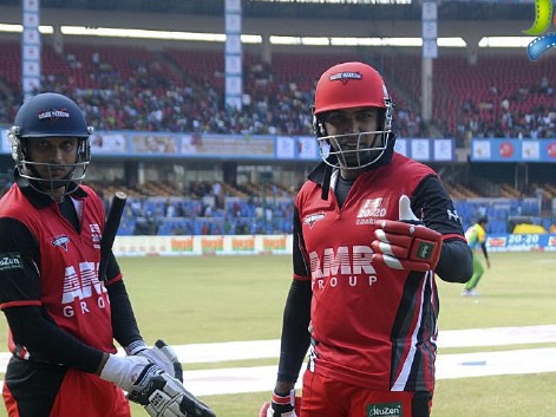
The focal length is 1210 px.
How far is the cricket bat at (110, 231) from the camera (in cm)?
469.1
